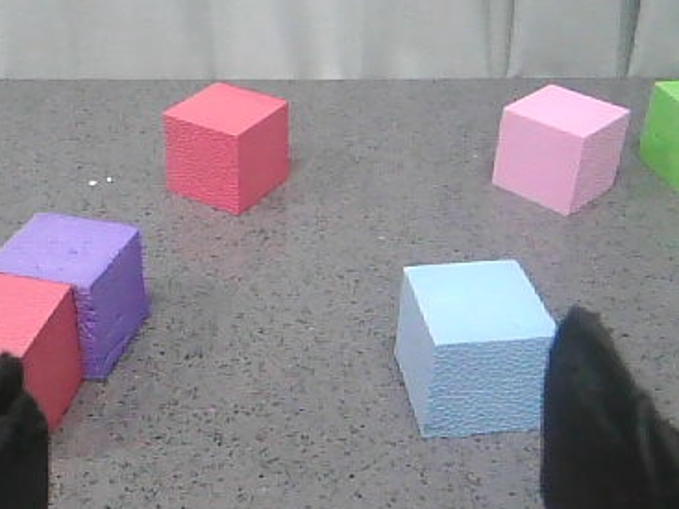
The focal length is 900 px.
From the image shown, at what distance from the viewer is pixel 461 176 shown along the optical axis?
657 millimetres

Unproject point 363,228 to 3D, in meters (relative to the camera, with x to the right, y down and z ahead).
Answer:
(0.016, -0.017, 0.594)

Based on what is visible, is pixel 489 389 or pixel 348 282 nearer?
pixel 489 389

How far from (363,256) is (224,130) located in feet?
0.39

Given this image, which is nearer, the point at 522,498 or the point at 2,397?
the point at 2,397

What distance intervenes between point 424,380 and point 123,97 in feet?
1.43

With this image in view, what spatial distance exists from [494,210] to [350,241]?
0.11 metres

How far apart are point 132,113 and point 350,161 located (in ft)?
0.62

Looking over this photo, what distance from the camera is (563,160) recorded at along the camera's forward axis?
1.962 feet

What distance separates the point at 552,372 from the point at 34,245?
1.283 feet

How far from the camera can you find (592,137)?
0.59m

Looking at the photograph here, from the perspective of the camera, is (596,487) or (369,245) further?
(369,245)

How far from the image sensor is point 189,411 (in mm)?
449

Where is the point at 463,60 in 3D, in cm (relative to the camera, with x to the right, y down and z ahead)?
(10.9, -17.2, 79.9)

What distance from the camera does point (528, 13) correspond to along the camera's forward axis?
77.1cm

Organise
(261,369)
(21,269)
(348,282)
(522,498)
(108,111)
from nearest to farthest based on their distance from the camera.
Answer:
(522,498) < (21,269) < (261,369) < (348,282) < (108,111)

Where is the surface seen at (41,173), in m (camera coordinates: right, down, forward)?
(-0.212, -0.058, 0.642)

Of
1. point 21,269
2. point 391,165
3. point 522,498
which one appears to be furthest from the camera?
point 391,165

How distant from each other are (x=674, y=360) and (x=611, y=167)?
181mm

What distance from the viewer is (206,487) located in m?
0.41

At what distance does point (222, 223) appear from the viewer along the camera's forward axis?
0.59 m

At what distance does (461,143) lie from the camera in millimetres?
701

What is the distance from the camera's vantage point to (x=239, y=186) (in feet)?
1.93
